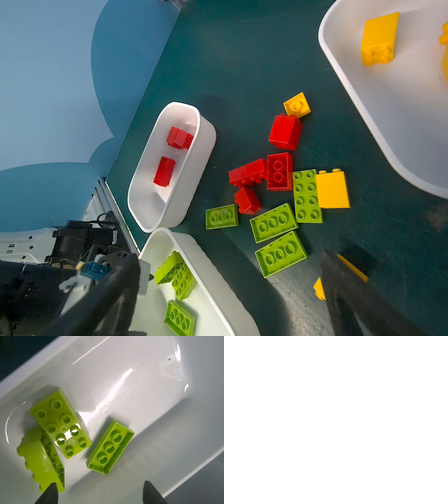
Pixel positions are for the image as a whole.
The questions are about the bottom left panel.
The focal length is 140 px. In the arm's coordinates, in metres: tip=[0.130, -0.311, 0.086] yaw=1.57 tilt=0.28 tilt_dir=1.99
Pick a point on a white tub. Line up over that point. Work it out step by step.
White tub: pixel (212, 360)
Spot straight below the gripper: (85, 439)
Gap right in the image ≈ 0.123 m
Gap up in the image ≈ 0.074 m
Image right, in the arm's axes = (cos(yaw), sin(yaw)) = (cos(1.57), sin(1.57)) = (0.001, 1.000)
Image up, in the arm's axes = (-sin(yaw), cos(yaw)) = (-1.000, 0.001)
Move = gap right × image right + gap up × image up = 0.123 × (0.001, 1.000) + 0.074 × (-1.000, 0.001) = (-0.074, 0.123) m
Target = tip + move = (0.130, -0.311) + (-0.074, 0.123) = (0.056, -0.188) m
Length of the move = √((-0.074)² + 0.123²) = 0.144 m
Lined up to begin with (within 0.02 m)? 0.144 ≥ 0.02, so no
